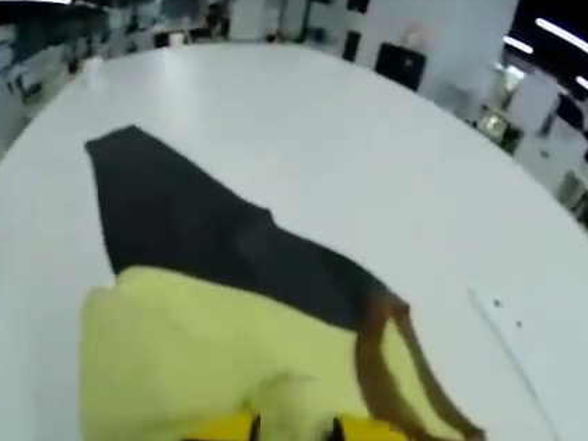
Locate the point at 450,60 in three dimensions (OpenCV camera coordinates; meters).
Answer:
(1.319, -1.465, 2.039)

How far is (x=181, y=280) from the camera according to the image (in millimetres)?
202

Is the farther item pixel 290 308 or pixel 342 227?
pixel 342 227

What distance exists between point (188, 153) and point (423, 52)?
2.498 m

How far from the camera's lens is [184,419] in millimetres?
121

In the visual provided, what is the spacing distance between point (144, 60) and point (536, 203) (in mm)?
1330

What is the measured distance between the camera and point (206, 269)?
0.217 meters

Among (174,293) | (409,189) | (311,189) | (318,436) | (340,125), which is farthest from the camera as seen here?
(340,125)

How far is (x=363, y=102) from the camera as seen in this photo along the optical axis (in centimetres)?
67.3

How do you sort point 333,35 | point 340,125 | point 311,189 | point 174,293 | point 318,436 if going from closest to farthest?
1. point 318,436
2. point 174,293
3. point 311,189
4. point 340,125
5. point 333,35

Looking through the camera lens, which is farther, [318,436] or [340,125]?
[340,125]

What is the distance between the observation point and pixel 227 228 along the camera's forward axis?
254 mm

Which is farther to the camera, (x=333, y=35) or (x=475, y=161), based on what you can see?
(x=333, y=35)

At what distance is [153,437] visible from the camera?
10.7 centimetres

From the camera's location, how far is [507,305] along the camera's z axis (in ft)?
0.808

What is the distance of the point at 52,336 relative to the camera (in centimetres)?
15.2

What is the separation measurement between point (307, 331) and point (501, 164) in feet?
2.331

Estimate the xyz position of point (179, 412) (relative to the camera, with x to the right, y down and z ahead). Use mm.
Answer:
(-62, 99, 124)

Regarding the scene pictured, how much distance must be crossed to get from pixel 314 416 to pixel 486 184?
538 millimetres

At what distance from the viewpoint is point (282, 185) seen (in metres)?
0.328

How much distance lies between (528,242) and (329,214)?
33.6cm

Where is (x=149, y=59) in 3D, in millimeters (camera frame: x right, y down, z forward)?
(-563, -683, 960)

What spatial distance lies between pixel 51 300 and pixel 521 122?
2.448 metres
